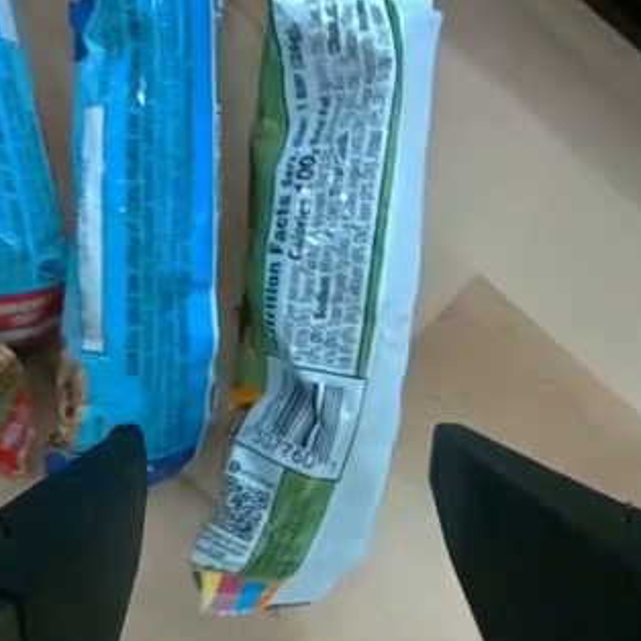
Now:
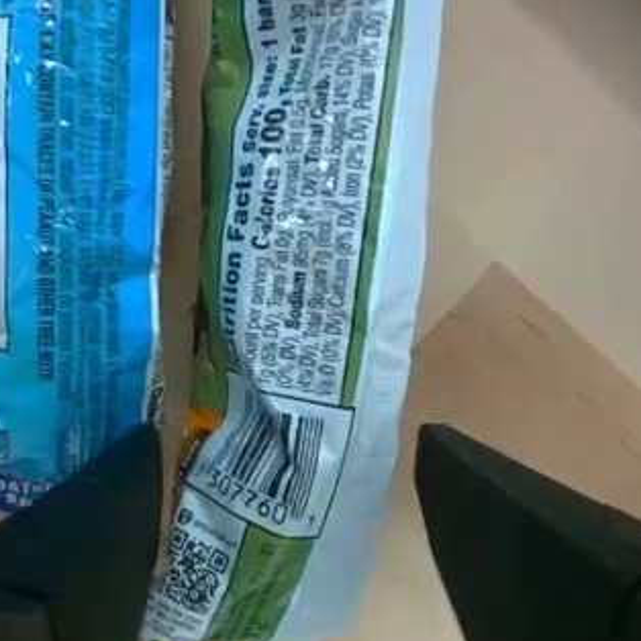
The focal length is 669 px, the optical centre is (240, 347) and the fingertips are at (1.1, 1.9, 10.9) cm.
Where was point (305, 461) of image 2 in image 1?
[329, 419]
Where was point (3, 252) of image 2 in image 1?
[100, 278]
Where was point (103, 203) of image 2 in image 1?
[174, 238]
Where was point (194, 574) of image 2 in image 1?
[242, 510]
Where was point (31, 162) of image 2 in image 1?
[122, 209]
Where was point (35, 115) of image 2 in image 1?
[125, 175]
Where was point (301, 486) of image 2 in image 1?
[326, 438]
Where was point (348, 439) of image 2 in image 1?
[361, 403]
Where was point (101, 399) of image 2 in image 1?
[174, 391]
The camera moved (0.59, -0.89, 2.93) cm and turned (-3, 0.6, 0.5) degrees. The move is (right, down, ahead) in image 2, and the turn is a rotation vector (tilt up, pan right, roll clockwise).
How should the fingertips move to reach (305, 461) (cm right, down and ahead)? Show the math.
Match in image 1: (329, 419)
Lens distortion: small
Without the rotation = (329, 419) rotated by (3, -0.6, -0.5) degrees = (322, 383)
Disparity in y = 383 - 461 = -78 px
Pixels from centre = 383 - 347 = 36 px
Depth = (focal length · move down - pixels from centre · move ahead) / disparity = (669 · (-0.89) - 36 · 2.93) / (-78) = (-595.41 - 105.48) / (-78) = -700.89 / (-78) = 9.0 cm
Right of the camera = (x - centre x) · depth / focal length = (305 - 240) · 9.0 / 669 = 0.9 cm
Down from the camera = (y - centre y) · depth / focal length = (461 - 347) · 9.0 / 669 = 1.5 cm
From the fingertips = (right, down, depth) - fingertips = (0.9, 1.5, 9.0) - (1.1, 1.9, 10.9) = (-0.2, -0.4, -1.9) cm
Between the fingers? yes
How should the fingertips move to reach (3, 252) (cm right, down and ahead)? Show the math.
Match in image 1: (100, 278)
Lens distortion: small
Without the rotation = (100, 278) rotated by (3, -0.6, -0.5) degrees = (91, 243)
Disparity in x = 91 - 3 = 88 px
Pixels from centre = 91 - 240 = -149 px
Depth = (focal length · move right - pixels from centre · move ahead) / disparity = (669 · 0.59 - (-149) · 2.93) / 88 = (394.71 - (-436.57)) / 88 = 831.28 / 88 = 9.4 cm
Right of the camera = (x - centre x) · depth / focal length = (3 - 240) · 9.4 / 669 = -3.3 cm
Down from the camera = (y - centre y) · depth / focal length = (252 - 347) · 9.4 / 669 = -1.3 cm
From the fingertips = (right, down, depth) - fingertips = (-3.3, -1.3, 9.4) - (1.1, 1.9, 10.9) = (-4.4, -3.2, -1.5) cm
Between the fingers? no
